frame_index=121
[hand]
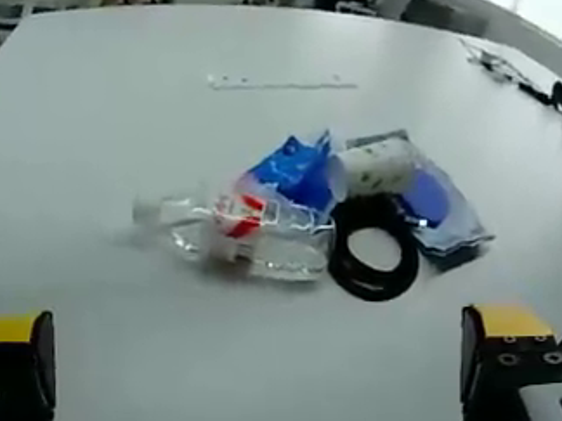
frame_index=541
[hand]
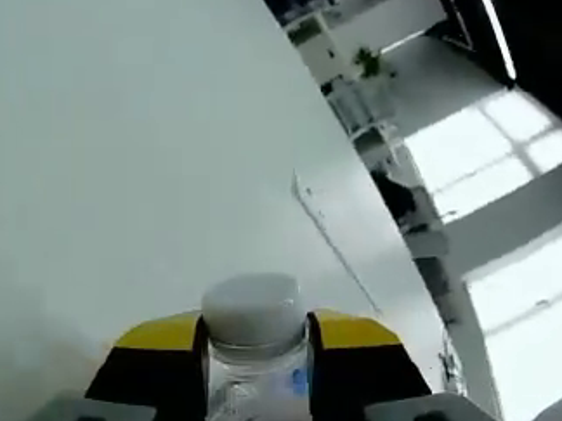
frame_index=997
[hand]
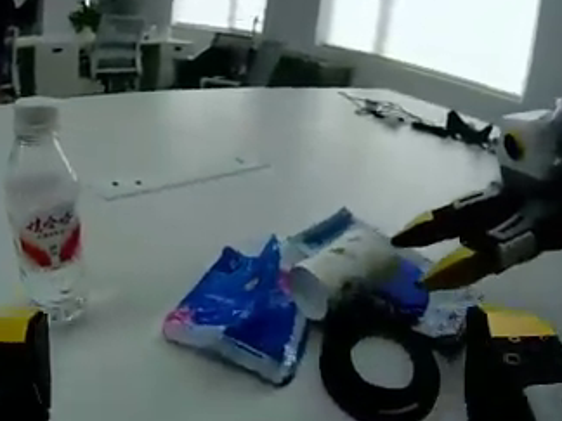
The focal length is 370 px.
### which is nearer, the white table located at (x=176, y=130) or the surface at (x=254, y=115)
the white table located at (x=176, y=130)

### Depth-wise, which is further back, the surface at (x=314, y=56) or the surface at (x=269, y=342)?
the surface at (x=314, y=56)

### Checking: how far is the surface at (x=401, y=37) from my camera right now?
about 237.2 cm

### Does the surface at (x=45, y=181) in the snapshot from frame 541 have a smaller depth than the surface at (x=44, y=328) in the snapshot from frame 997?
no

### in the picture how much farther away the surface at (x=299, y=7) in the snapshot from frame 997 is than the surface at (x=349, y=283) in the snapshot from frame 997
about 252.8 cm

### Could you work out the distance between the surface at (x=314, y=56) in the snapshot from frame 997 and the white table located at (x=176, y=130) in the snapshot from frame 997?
about 240.4 cm

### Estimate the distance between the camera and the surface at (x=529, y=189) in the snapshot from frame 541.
about 284.8 cm

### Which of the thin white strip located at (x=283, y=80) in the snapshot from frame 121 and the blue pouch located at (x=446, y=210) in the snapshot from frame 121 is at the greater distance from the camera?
the thin white strip

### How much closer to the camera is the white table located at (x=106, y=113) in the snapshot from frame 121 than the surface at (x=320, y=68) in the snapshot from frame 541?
247.5 cm

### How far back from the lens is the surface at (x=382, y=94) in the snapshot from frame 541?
about 313.7 cm

